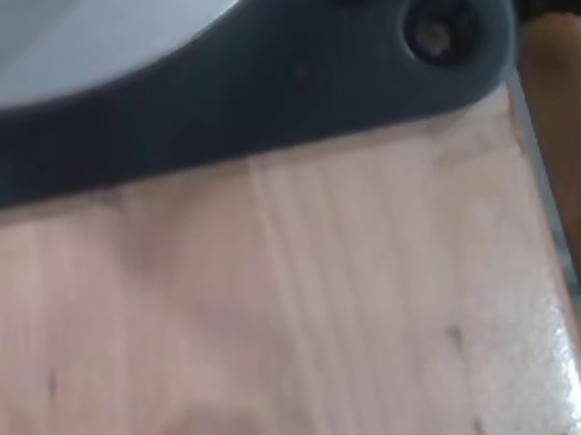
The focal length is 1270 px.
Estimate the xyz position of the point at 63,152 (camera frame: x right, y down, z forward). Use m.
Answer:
(-0.029, -0.008, 0.162)

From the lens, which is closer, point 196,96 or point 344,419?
point 196,96

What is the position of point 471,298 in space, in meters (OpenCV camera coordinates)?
(0.027, 0.012, 0.193)

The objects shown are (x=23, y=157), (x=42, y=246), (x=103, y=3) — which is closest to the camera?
(x=103, y=3)

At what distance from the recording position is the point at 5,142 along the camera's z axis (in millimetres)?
162

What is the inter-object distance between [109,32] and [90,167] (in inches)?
0.74

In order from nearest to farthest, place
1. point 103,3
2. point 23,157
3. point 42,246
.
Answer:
point 103,3, point 23,157, point 42,246

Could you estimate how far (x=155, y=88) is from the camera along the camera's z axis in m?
0.166

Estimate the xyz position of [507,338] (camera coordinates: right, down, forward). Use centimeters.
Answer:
(3.2, 1.8, 19.4)

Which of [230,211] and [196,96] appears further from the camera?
[230,211]

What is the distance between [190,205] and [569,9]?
0.067m

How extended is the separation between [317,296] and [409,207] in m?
0.020

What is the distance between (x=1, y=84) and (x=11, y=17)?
1.02 inches

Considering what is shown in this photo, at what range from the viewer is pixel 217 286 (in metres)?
0.186

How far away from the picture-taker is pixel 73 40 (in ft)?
0.495

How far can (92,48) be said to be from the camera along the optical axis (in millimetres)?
157

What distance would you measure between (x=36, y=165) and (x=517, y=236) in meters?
0.075

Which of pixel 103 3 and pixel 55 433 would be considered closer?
pixel 103 3

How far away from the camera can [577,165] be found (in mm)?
932

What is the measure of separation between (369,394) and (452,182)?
34mm

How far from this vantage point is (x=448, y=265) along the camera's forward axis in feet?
0.633

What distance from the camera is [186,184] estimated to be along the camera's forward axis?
0.187 metres

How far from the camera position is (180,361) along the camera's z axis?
0.604 feet
